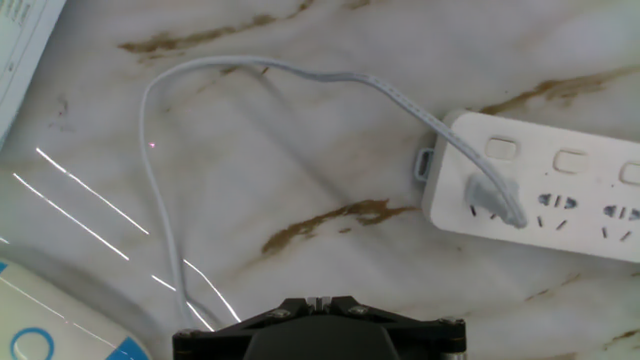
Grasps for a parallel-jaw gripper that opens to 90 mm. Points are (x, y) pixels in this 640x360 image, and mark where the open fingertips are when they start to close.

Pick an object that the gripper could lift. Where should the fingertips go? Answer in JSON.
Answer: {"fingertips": [[271, 86], [281, 41]]}

